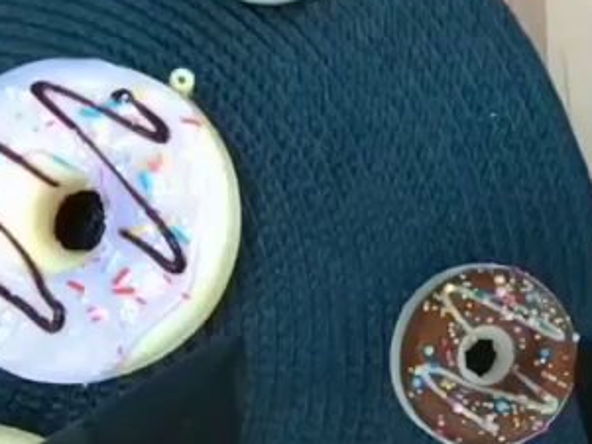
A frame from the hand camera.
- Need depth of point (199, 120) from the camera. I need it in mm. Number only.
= 168
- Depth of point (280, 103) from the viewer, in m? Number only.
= 0.191
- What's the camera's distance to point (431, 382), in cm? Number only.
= 15.6
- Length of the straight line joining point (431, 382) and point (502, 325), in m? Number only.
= 0.023
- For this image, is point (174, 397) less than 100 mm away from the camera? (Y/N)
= Y
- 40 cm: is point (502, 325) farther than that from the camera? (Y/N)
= N
